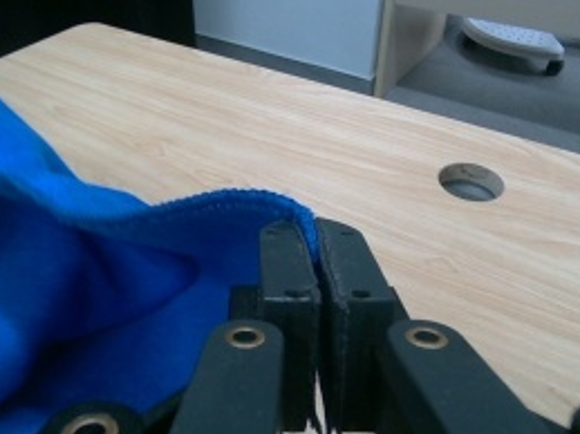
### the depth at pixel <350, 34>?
157.1 centimetres or so.

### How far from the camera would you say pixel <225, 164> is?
Roughly 41.1 centimetres from the viewpoint.

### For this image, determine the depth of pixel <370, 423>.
7.9 centimetres, roughly.

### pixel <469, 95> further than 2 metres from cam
no

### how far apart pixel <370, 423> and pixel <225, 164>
Roughly 34.8 centimetres in a straight line.

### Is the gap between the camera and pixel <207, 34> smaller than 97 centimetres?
no

